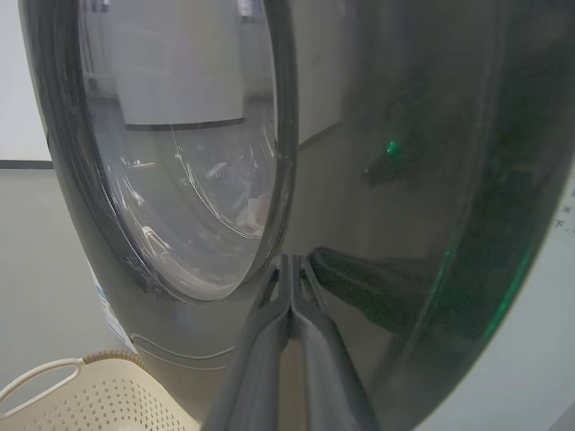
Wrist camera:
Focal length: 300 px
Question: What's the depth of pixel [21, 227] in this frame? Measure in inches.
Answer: Close to 32.9 in.

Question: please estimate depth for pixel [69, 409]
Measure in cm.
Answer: Approximately 36.9 cm.

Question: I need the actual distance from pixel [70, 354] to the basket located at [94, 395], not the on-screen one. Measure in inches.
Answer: My estimate is 7.6 in.

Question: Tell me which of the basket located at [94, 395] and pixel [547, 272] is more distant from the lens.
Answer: That would be the basket located at [94, 395].

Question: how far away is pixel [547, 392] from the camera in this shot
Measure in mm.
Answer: Close to 118 mm.

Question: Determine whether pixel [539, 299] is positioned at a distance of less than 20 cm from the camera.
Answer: yep

